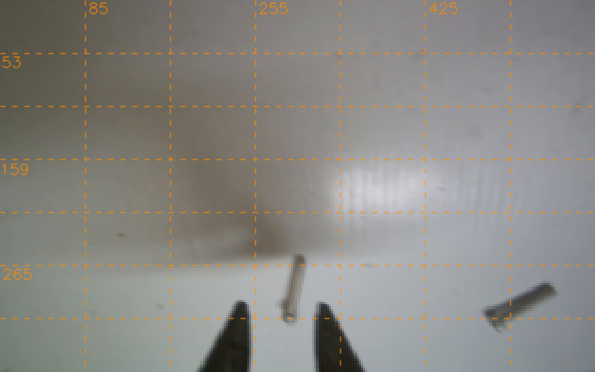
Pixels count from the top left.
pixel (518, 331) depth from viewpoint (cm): 14.7
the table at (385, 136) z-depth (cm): 10.2
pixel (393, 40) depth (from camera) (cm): 9.0
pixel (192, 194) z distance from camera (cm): 10.6
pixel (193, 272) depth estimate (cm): 12.1
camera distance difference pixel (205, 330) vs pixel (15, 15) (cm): 5.5
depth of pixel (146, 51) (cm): 8.6
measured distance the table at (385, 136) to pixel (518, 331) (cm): 14.1
